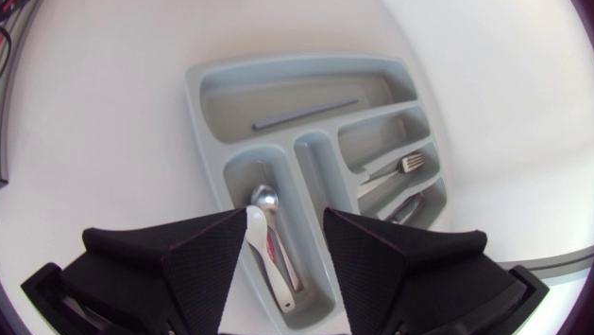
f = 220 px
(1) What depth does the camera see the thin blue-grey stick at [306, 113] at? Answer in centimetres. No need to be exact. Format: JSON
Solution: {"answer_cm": 25}
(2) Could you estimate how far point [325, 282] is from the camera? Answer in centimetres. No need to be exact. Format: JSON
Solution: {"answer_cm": 19}
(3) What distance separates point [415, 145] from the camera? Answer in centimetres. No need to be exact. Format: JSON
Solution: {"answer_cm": 30}
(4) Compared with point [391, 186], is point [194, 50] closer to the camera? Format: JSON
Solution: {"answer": true}
